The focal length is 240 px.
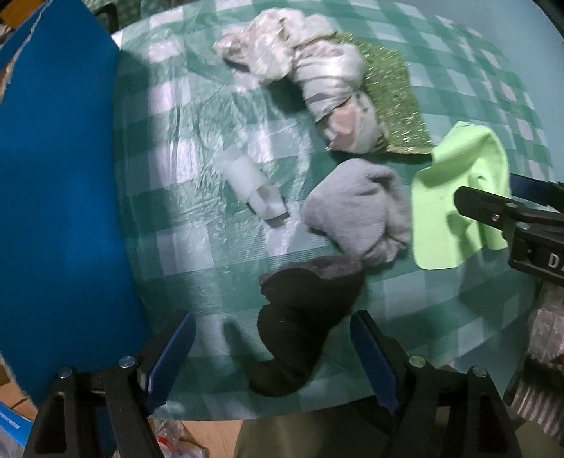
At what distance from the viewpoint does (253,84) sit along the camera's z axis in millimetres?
151

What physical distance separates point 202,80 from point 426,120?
177 millimetres

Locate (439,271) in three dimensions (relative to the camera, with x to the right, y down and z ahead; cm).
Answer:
(11.8, 2.9, 15.0)

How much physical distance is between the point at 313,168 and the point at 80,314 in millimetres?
154

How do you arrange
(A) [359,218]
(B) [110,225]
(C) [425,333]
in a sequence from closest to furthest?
1. (A) [359,218]
2. (B) [110,225]
3. (C) [425,333]

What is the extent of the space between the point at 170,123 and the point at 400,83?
176mm

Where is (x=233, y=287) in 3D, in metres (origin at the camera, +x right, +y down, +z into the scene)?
(-0.030, 0.036, 0.142)

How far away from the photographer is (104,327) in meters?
0.09

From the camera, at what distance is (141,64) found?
14.8cm

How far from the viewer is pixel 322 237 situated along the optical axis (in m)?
0.15

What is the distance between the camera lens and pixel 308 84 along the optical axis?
0.12 metres

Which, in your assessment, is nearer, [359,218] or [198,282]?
[359,218]

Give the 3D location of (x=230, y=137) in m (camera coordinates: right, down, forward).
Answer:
(-0.033, -0.061, 0.148)

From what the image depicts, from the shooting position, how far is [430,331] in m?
0.15

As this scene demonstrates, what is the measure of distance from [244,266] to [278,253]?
0.02 meters

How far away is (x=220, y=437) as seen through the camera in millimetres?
775

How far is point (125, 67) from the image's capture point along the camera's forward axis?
147 millimetres

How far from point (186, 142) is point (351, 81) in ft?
0.36

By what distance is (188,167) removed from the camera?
145 mm

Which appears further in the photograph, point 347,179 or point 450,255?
point 450,255

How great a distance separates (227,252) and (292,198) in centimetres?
5.2

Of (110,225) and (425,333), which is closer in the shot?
(110,225)

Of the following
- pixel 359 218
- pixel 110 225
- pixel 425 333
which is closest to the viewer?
pixel 359 218
